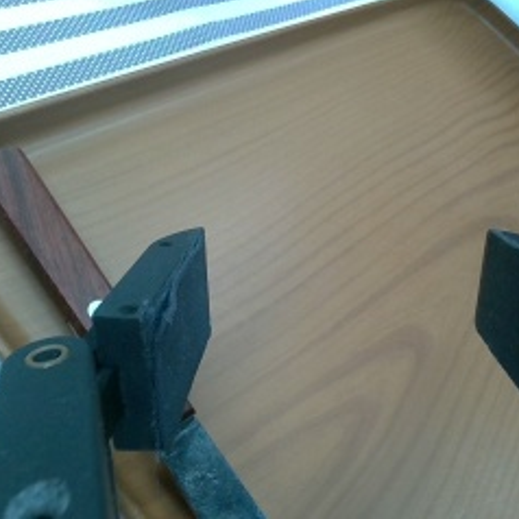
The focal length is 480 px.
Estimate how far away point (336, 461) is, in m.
0.143
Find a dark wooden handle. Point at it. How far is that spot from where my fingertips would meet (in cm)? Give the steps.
Where the fingertips would meet: at (336, 288), depth ≈ 11.4 cm
Dark wooden handle: at (3, 173), depth ≈ 13.8 cm
Forward = object depth - fingertip depth = 13.8 - 11.4 = 2.4 cm
Right of the fingertips ≈ -9.6 cm
Down from the fingertips ≈ -3.2 cm
Distance = √(forward² + right² + down²) = √(2.4² + (-9.6)² + (-3.2)²) = 10.4 cm
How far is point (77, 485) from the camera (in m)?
0.047
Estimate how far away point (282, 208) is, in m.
0.185
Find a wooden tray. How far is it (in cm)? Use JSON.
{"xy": [382, 131], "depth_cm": 23.4}
